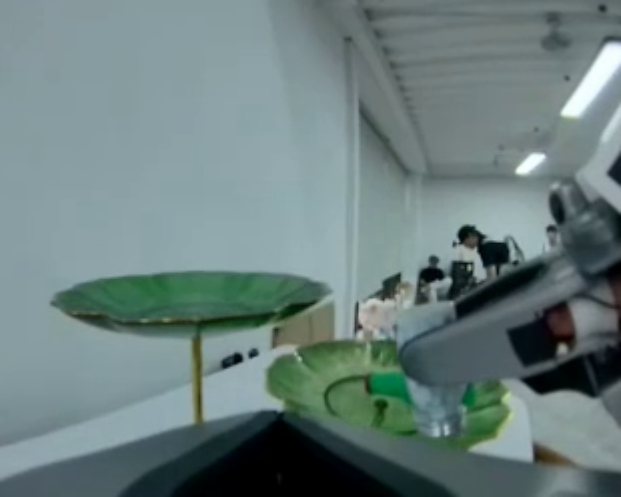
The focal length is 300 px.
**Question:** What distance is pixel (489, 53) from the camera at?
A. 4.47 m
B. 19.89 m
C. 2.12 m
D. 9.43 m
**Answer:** C. 2.12 m

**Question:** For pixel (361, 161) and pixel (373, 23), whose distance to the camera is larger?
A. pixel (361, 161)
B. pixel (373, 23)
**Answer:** A. pixel (361, 161)

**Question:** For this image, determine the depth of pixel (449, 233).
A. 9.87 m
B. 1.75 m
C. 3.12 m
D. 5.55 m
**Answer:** D. 5.55 m

